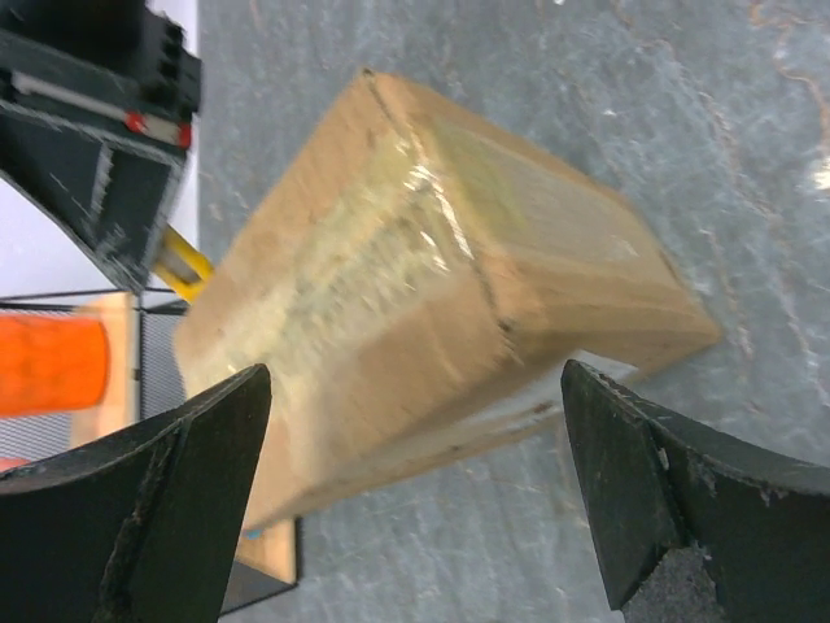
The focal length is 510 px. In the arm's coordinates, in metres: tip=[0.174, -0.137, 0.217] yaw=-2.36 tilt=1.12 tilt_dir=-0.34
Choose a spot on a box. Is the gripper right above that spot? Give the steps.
Box: pixel (416, 282)
Going straight down, the gripper lands at: (417, 376)
Gap right in the image ~ 0.005 m
Gap up in the image ~ 0.026 m
Image right, in the arm's axes = (cos(yaw), sin(yaw)) = (cos(-2.36), sin(-2.36)) = (-0.710, -0.704)
Image up, in the arm's axes = (-sin(yaw), cos(yaw)) = (0.704, -0.710)
Move = gap right * image right + gap up * image up = 0.005 * (-0.710, -0.704) + 0.026 * (0.704, -0.710) = (0.015, -0.022) m
Goal = tip + move = (0.174, -0.137) + (0.015, -0.022) = (0.189, -0.159) m
Length of the move = sqrt(0.015**2 + (-0.022)**2) = 0.027 m
Lined up (within 0.02 m)? 0.027 >= 0.02, so no
